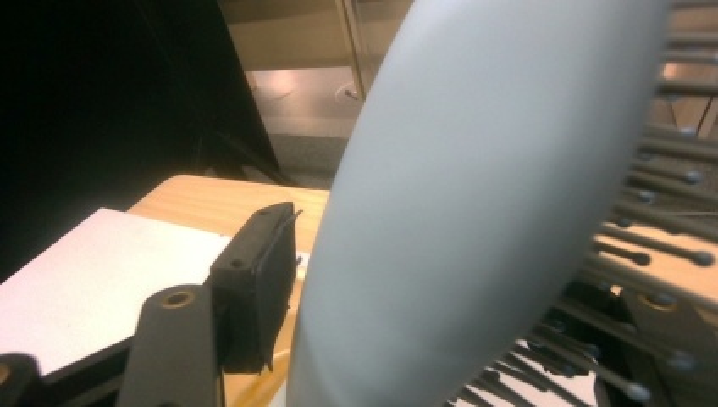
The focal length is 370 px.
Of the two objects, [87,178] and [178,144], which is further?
[178,144]

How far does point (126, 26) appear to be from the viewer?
1140 millimetres

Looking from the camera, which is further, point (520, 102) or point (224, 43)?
point (224, 43)

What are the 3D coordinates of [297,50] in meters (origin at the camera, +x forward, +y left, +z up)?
(1.618, 0.270, 0.675)

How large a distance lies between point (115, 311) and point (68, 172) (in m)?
1.01

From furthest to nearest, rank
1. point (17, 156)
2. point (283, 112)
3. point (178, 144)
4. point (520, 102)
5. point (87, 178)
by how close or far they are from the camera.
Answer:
point (283, 112) > point (178, 144) > point (87, 178) > point (17, 156) > point (520, 102)

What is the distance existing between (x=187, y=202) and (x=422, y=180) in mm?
445

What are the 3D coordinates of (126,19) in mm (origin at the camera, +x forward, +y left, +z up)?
(1140, 725, 574)

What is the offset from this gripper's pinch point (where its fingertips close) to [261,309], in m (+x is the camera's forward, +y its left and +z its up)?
(-0.034, 0.029, -0.016)

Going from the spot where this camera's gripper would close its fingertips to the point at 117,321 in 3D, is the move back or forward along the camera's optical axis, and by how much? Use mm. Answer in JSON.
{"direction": "forward", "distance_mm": 177}

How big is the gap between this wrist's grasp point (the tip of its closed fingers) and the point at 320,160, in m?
1.61

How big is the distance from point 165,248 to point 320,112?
1.82 m

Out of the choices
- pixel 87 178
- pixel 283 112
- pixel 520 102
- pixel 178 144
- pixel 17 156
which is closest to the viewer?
pixel 520 102

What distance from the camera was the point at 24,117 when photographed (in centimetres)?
95.0

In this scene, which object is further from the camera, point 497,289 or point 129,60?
point 129,60

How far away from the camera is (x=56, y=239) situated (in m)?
1.04

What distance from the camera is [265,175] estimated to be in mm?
1562

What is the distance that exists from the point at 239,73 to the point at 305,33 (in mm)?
454

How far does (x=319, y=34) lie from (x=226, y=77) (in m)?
0.48

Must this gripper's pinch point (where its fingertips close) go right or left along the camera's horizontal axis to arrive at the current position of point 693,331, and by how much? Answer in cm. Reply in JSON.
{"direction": "right", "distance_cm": 4.9}

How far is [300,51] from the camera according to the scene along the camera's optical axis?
5.310ft

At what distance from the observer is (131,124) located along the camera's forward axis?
1200 mm

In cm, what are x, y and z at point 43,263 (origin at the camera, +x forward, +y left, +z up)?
(36.9, 31.9, -6.1)

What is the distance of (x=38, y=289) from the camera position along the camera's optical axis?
13.45 inches

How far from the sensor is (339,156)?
1.69m

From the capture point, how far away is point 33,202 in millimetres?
984
